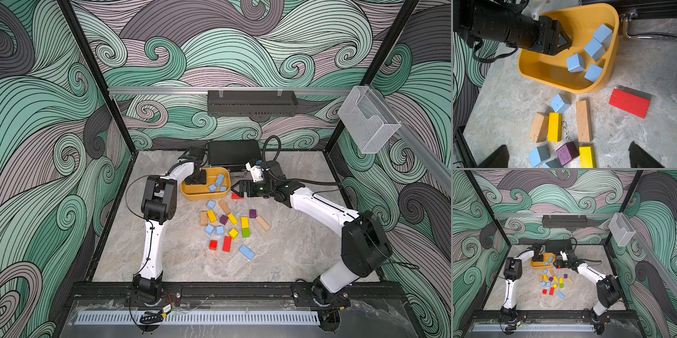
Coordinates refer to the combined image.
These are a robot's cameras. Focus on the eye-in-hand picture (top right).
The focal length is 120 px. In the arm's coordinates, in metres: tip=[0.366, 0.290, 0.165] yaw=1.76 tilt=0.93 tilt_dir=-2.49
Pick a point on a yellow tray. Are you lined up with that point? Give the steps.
Yellow tray: pixel (539, 68)
Spot straight below the gripper: (611, 138)
Offset right in the image: about -0.187 m
Offset up in the image: about 0.172 m
Image right, in the arm's axes = (cos(yaw), sin(yaw)) = (cos(1.76), sin(1.76)) = (-0.188, 0.982)
Image up, in the arm's axes = (-sin(yaw), cos(yaw)) = (-0.982, -0.188)
Move = offset right * image right + offset up * image up = -0.187 * (-0.188, 0.982) + 0.172 * (-0.982, -0.188) = (-0.134, -0.216) m
Goal = tip + move = (0.366, 0.290) + (-0.134, -0.216) = (0.232, 0.074) m
Length of the move = sqrt((-0.134)^2 + (-0.216)^2) = 0.254 m
Lined up (within 0.02 m)? 0.254 >= 0.02, so no
